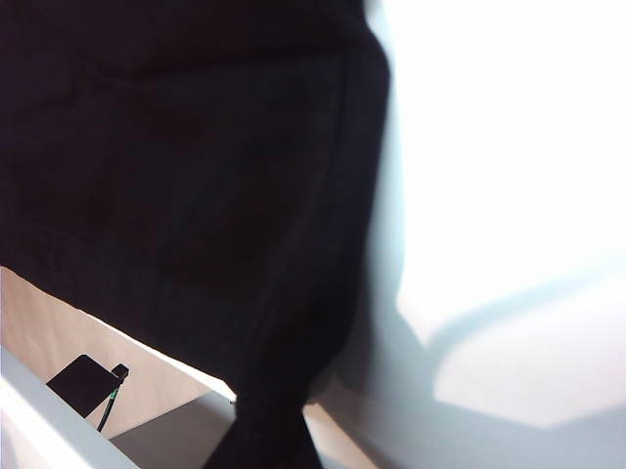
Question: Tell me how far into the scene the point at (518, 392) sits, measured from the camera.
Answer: 8.7 cm.

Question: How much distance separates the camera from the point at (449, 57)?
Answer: 8.0 cm.

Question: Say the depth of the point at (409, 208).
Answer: 9.2 cm.

